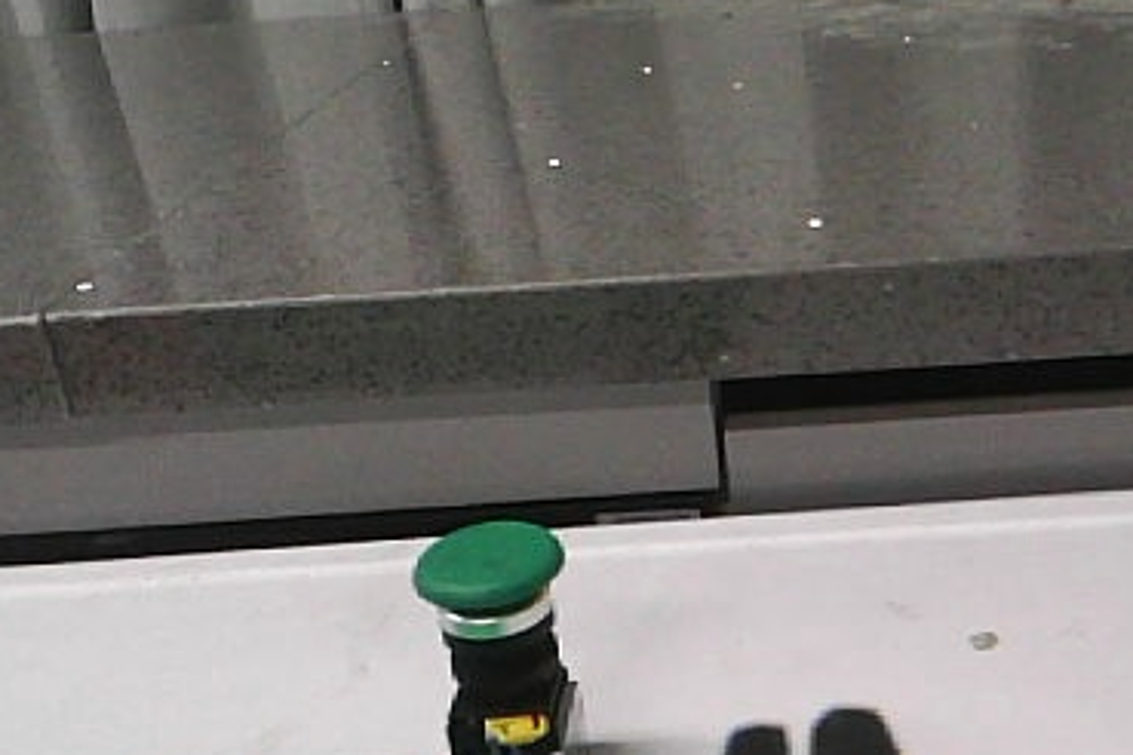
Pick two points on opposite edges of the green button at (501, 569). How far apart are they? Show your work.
Real size ≈ 3.7 cm
Edge pixels: (416, 569), (560, 569)
Size in the image = 560 - 416 = 144 px
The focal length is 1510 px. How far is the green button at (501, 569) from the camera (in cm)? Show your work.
Distance = focal length × real size / size in the image = 1510 × 3.7 / 144 = 38.8 cm
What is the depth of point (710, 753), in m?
0.44
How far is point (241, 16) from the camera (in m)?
1.13
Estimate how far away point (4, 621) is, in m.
0.53
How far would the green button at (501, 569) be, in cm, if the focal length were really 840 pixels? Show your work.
Distance = focal length × real size / size in the image = 840 × 3.7 / 144 = 21.6 cm
